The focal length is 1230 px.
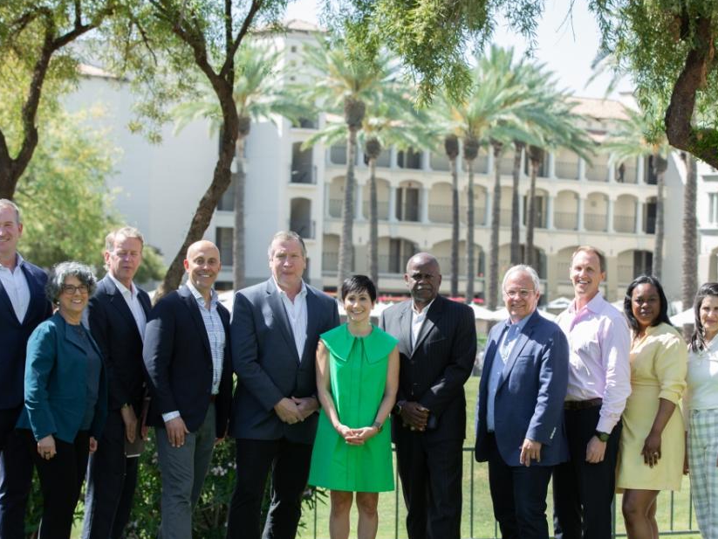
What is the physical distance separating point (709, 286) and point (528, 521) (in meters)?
1.94

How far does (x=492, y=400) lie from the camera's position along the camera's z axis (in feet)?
26.3

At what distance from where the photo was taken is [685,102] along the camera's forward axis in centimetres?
1108

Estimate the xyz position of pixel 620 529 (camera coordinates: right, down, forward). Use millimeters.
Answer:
(3323, 3301, 15617)

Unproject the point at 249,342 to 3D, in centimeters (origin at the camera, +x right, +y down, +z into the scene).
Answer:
(-71, 47, 799)

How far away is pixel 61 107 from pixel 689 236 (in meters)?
24.8

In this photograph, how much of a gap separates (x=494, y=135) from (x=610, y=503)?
156ft

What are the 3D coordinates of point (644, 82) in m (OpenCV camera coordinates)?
(2.80, -1.83, 12.10)

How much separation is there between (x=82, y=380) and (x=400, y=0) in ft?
17.6

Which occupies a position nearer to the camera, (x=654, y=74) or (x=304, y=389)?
(x=304, y=389)

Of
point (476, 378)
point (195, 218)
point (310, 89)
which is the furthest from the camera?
point (310, 89)

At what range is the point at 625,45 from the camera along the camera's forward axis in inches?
466

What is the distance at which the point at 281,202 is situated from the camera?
72.9m

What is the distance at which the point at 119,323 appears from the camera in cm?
795

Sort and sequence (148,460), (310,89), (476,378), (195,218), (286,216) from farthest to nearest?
(286,216), (310,89), (476,378), (195,218), (148,460)

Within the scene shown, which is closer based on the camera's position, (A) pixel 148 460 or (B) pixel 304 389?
(B) pixel 304 389

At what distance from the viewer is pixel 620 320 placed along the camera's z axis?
25.7ft

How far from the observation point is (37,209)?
38510 millimetres

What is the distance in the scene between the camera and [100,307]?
311 inches

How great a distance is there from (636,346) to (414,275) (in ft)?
4.96

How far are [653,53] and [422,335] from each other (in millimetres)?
4958

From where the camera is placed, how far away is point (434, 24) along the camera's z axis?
11.1 meters

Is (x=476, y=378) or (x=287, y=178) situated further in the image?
(x=287, y=178)
